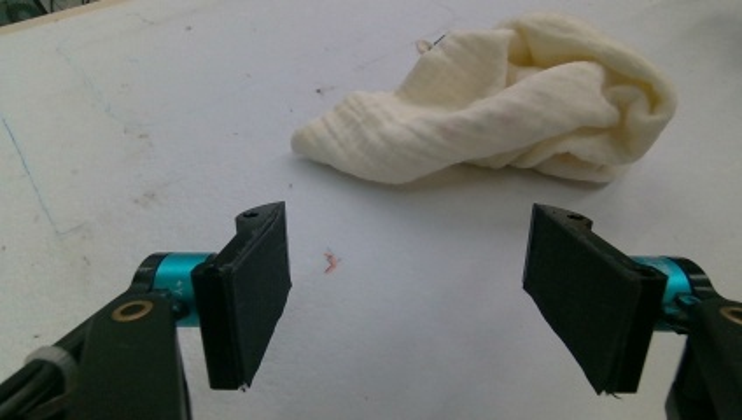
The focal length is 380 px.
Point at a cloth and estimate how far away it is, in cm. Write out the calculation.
Pixel: (527, 93)
Opposite edges: (343, 99), (674, 97)
Size in the image = sqrt((674 - 343)^2 + (99 - 97)^2) = 331 px
Real size ≈ 16.1 cm
Depth = focal length * real size / size in the image = 380 * 16.1 / 331 = 18.5 cm
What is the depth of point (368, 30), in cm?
31.8
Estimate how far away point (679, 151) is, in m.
0.22
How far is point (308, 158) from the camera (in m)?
0.22
